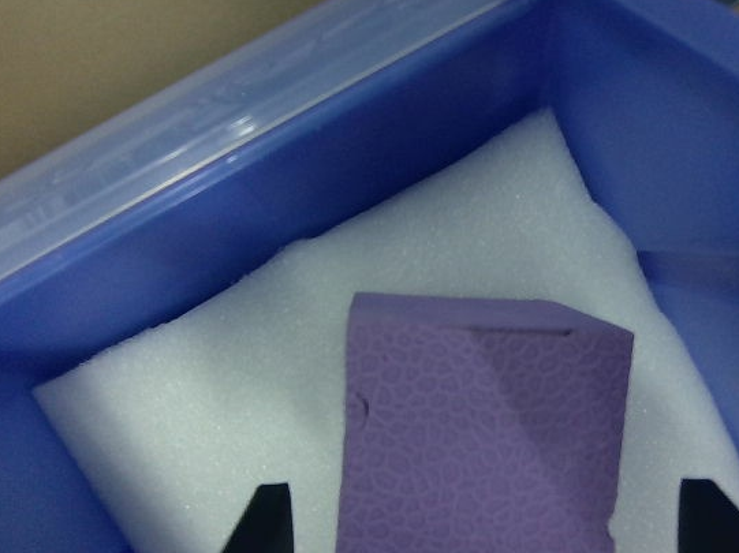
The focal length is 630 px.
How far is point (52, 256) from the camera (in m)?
0.144
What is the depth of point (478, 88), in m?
0.165
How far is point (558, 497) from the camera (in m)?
0.129
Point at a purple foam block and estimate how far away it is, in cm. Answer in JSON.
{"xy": [476, 445], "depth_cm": 12.8}
